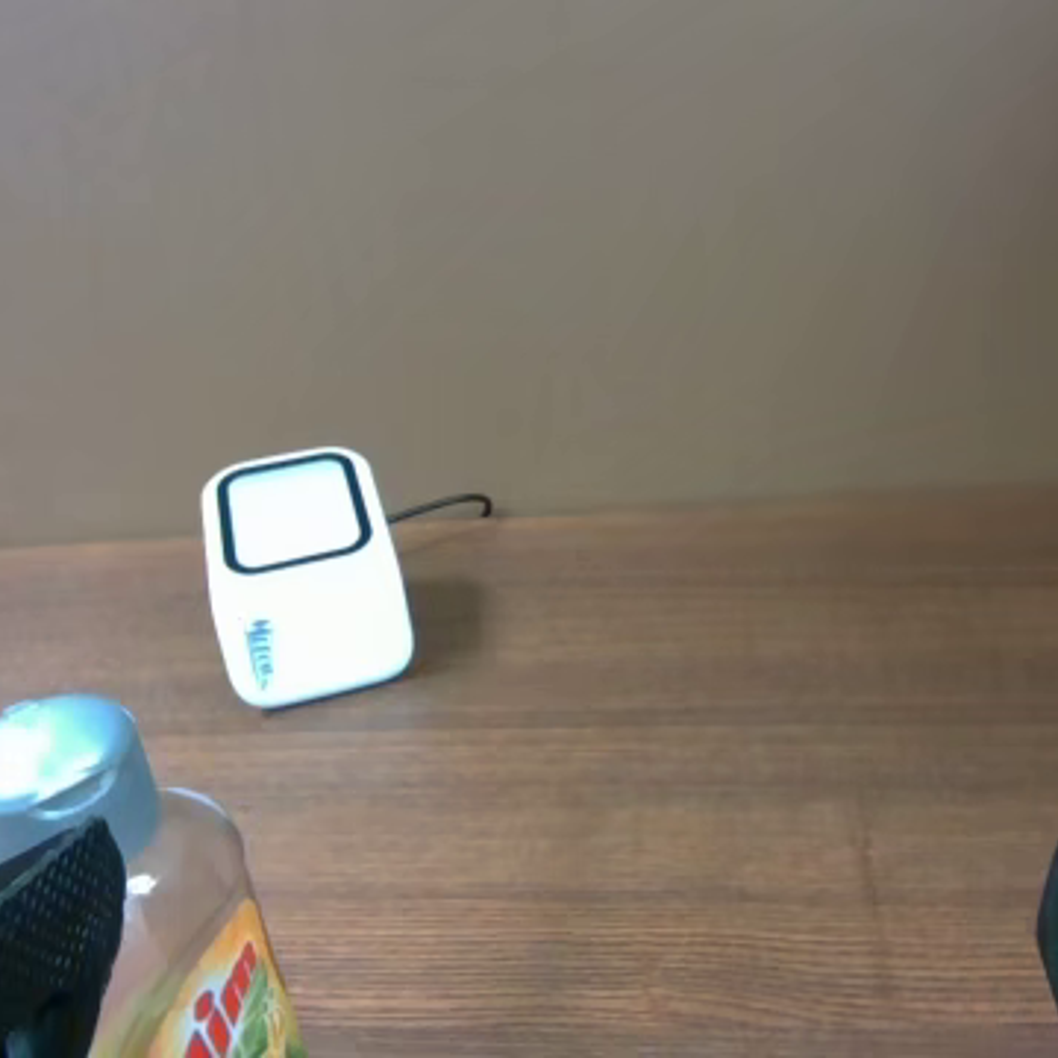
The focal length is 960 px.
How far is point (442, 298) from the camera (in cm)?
57.6
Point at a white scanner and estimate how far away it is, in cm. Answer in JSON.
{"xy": [307, 586], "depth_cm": 45.0}
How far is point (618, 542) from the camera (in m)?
0.59
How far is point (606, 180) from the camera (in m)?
0.54
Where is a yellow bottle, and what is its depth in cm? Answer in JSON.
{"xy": [51, 768], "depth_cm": 16.7}
